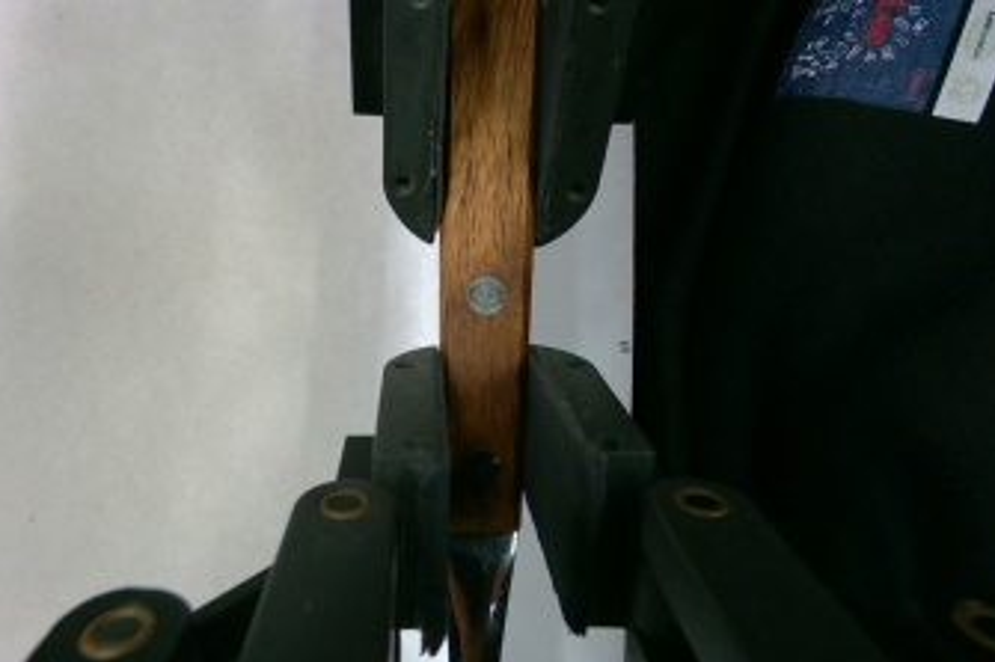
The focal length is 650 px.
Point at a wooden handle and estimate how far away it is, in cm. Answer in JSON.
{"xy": [488, 203], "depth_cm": 8.6}
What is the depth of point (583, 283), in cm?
16.0
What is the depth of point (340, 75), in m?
0.168
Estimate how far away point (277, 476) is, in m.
0.155
